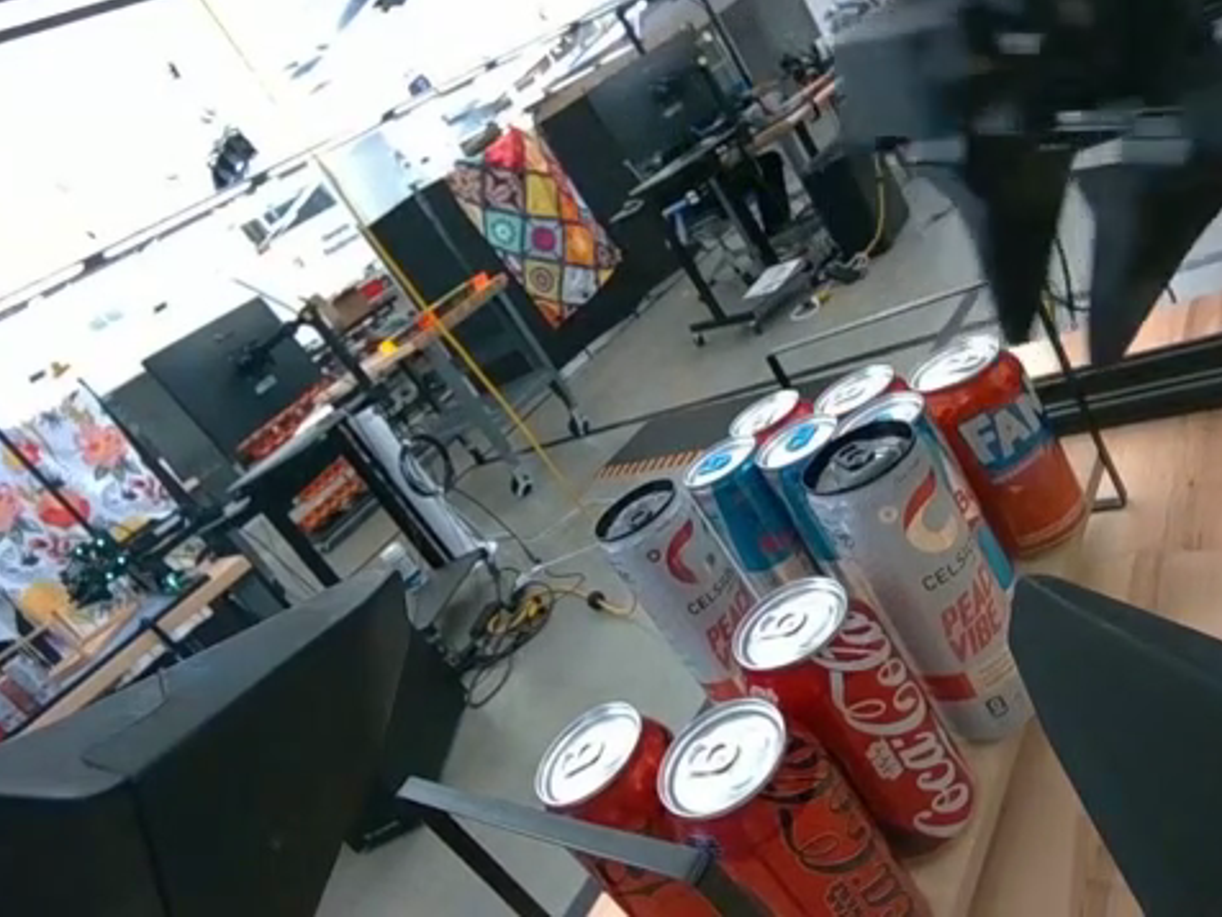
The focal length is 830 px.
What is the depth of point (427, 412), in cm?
477.5
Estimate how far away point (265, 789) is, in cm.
7.4
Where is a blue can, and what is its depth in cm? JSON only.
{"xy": [727, 489], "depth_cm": 50.0}
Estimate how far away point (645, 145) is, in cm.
427.6
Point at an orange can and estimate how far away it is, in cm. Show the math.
Pixel: (984, 407)
Endpoints: (951, 345), (1059, 544)
Apparent size = sqrt((1059 - 951)^2 + (544 - 345)^2) = 226 px
Actual size ≈ 13.1 cm
Depth = focal length * actual size / apparent size = 830 * 13.1 / 226 = 48.1 cm
